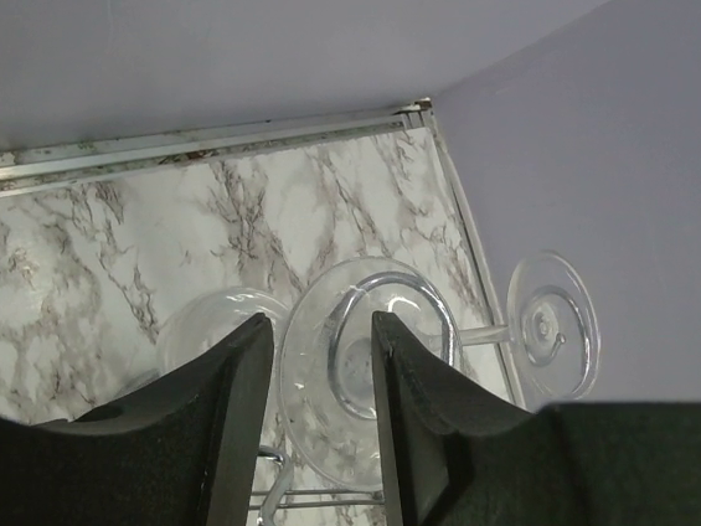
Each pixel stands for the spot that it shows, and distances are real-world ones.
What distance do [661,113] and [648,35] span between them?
0.088 m

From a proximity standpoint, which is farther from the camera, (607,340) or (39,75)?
(607,340)

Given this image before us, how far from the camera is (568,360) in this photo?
0.733 ft

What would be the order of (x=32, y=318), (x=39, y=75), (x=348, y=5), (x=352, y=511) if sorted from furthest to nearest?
(x=352, y=511) → (x=32, y=318) → (x=348, y=5) → (x=39, y=75)

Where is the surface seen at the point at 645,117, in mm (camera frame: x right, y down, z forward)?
(345, -170, 566)

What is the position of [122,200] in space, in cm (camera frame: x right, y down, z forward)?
(-20.4, -5.6, 43.0)

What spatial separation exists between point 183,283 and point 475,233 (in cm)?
48.0

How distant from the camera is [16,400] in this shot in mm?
360

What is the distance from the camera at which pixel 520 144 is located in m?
0.684

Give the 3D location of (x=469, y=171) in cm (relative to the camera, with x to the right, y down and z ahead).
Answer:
(18.4, -14.1, 75.2)

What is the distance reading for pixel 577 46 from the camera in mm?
595

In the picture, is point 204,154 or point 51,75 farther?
point 204,154

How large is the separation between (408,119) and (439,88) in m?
0.064

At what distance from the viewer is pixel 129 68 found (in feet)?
1.089

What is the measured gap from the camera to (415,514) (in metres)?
0.072

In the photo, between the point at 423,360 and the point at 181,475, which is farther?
the point at 423,360

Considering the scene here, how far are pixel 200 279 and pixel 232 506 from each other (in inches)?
15.35

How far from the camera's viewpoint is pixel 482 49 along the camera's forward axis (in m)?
0.582

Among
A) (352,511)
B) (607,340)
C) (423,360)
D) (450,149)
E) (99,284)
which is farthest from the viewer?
(450,149)

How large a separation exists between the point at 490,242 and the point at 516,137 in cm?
16.6

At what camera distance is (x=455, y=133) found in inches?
29.55

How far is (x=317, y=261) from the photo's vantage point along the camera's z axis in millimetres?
560

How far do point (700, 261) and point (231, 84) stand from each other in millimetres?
557
